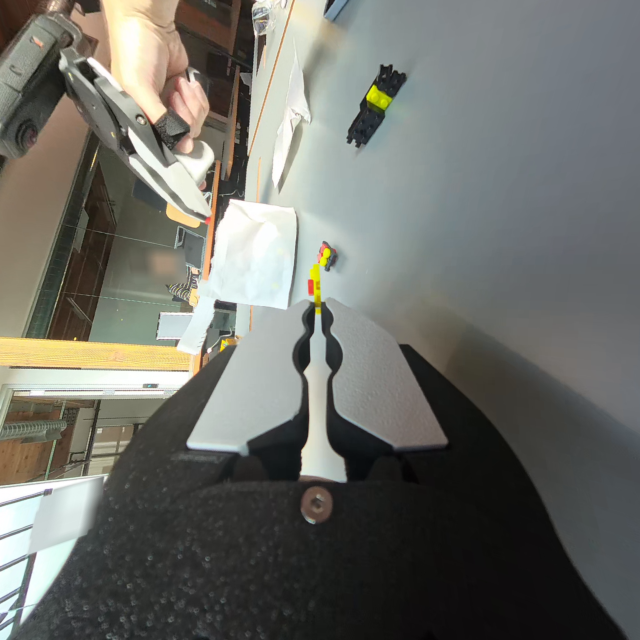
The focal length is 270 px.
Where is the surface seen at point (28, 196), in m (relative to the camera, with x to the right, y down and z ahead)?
(-3.576, -1.519, 3.294)

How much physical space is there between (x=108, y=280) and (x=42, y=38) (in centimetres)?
414.0

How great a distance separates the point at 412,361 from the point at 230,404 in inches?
2.25

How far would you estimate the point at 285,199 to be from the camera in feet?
1.273

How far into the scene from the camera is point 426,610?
0.038 metres

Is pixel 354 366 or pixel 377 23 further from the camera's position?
pixel 377 23

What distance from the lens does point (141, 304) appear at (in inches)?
140.76

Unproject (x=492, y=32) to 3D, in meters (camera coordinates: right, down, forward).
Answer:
(0.077, -0.127, 0.119)

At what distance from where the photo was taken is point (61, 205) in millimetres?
3439

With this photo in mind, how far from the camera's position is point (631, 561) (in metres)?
0.066

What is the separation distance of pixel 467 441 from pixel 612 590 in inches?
2.22

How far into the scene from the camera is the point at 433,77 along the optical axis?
148mm

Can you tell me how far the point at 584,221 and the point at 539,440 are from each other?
0.230 ft

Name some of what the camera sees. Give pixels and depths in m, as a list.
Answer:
- grey table (485, 242): 0.111 m
- yellow brick (377, 104): 0.182 m

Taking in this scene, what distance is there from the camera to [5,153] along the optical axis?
0.218 meters

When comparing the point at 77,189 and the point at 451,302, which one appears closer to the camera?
the point at 451,302

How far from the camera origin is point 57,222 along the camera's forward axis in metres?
3.370

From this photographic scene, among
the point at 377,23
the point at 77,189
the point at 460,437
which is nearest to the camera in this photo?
the point at 460,437
